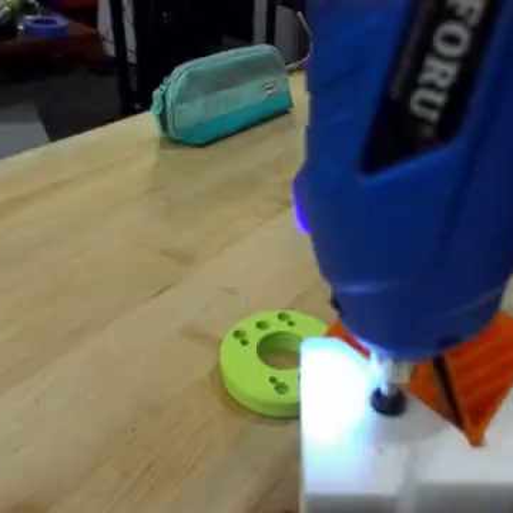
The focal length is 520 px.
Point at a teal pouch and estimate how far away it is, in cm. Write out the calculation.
Location: (221, 93)
Endpoints: (206, 57), (235, 132)
Apparent size = sqrt((235 - 206)**2 + (132 - 57)**2) = 80 px
Physical size ~ 9.4 cm
Distance from the camera = focal length * physical size / apparent size = 520 * 9.4 / 80 = 61.1 cm
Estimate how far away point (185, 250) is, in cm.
47.1
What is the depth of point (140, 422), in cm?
32.7
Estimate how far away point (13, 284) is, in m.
0.418
